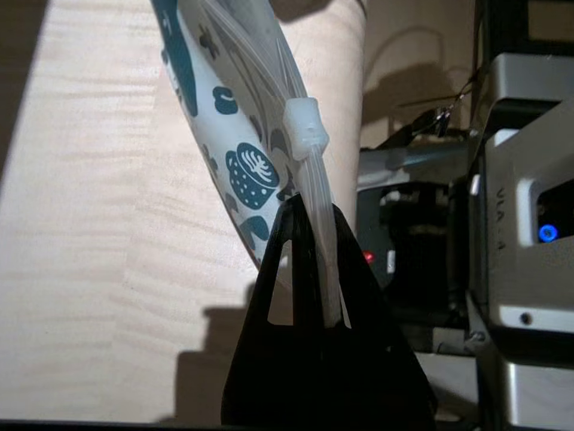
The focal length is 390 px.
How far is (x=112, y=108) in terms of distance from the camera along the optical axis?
0.763ft

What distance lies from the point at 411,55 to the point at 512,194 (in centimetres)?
86.5

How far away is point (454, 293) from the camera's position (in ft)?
1.627

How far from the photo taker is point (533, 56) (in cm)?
41.2

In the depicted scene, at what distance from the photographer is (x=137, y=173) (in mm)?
225

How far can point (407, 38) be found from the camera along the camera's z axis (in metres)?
1.112

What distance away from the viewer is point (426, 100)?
1086mm

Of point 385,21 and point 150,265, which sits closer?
point 150,265

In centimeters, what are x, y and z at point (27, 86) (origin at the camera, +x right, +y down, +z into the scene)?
(-15.8, -7.9, 23.2)

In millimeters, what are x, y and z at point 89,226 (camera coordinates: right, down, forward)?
(-112, 6, 217)

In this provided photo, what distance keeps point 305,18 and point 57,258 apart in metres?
0.211

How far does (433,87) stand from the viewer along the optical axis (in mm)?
1099

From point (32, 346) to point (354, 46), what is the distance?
0.264 m

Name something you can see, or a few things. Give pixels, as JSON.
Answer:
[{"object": "white slider", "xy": [304, 125]}]

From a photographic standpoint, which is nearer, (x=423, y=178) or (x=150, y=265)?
(x=150, y=265)

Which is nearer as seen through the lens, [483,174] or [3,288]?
[3,288]

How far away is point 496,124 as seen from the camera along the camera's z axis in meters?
0.418

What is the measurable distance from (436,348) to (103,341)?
0.686 metres
